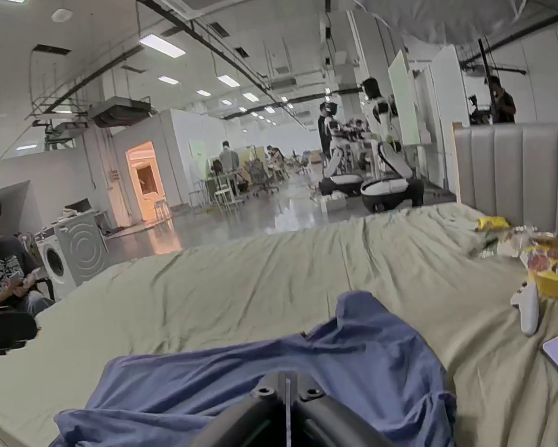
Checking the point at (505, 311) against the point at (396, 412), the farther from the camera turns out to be the point at (505, 311).
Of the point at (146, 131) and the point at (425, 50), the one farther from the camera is the point at (146, 131).
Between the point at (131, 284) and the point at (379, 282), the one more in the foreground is the point at (379, 282).
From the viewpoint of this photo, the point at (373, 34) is 505.4 centimetres away.
